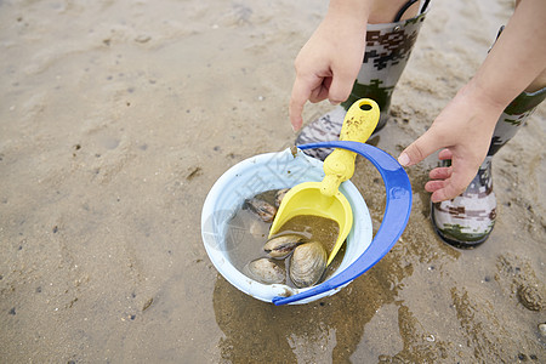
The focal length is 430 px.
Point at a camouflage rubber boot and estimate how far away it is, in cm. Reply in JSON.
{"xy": [369, 79], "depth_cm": 53.2}
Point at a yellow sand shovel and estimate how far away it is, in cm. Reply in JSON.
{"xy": [333, 177], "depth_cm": 43.5}
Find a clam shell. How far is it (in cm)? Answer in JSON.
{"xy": [307, 263], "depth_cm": 43.2}
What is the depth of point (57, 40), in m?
0.72
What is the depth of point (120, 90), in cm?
64.9
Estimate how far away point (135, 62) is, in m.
0.70
